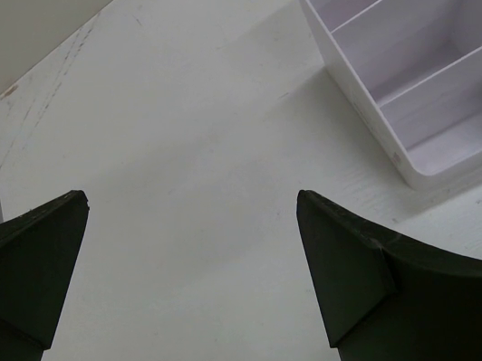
With the gripper as reference, the white tray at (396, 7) sits to the right.
The forward distance from the fingertips along the tool axis to the white tray is 5.2 inches.
